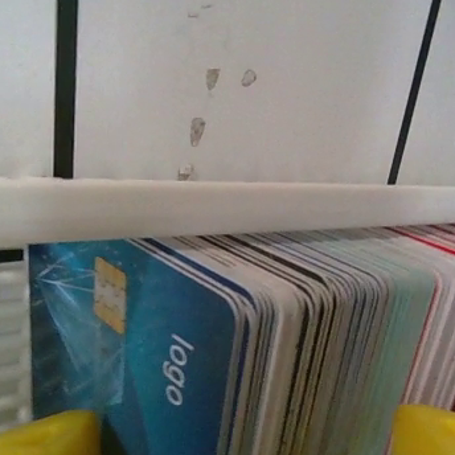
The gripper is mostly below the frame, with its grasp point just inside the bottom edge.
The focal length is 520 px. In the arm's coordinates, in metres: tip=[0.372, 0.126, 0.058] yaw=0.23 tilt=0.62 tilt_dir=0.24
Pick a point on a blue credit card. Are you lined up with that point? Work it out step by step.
Blue credit card: at (140, 361)
Going straight down, the gripper lands at: (243, 433)
Offset right in the image ≈ -0.016 m
Offset up in the image ≈ 0.022 m
Image right, in the arm's axes = (cos(yaw), sin(yaw)) = (cos(0.23), sin(0.23)) = (0.974, 0.228)
Image up, in the arm's axes = (-sin(yaw), cos(yaw)) = (-0.228, 0.974)
Move = offset right * image right + offset up * image up = -0.016 * (0.974, 0.228) + 0.022 * (-0.228, 0.974) = (-0.021, 0.018) m
Goal = tip + move = (0.372, 0.126) + (-0.021, 0.018) = (0.351, 0.144) m
Length of the move = sqrt((-0.021)^2 + 0.018^2) = 0.028 m
Lined up (within 0.02 m)? 0.028 >= 0.02, so no
